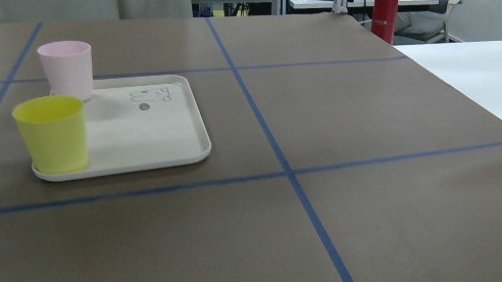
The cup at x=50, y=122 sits 0.541 meters from the camera.
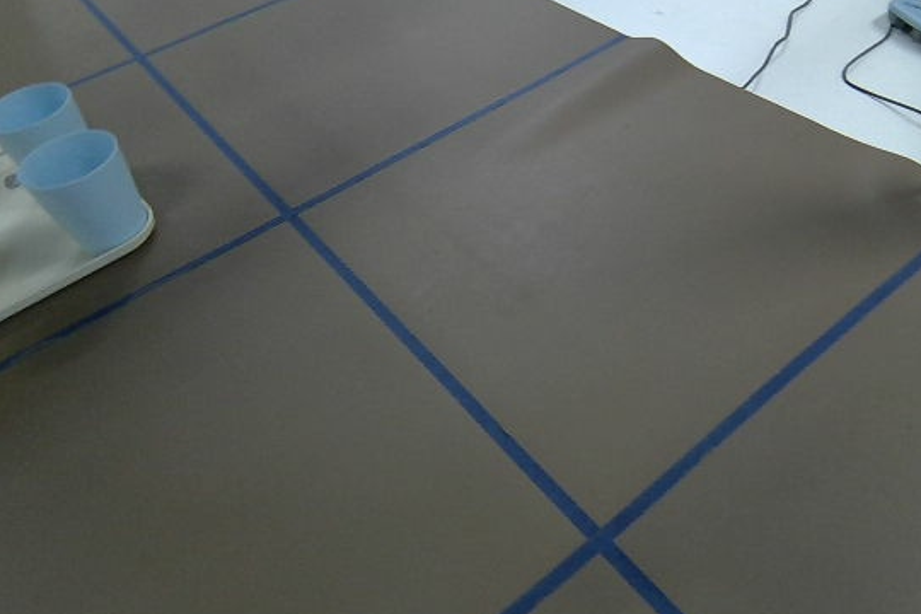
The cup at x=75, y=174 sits 0.657 meters from the camera.
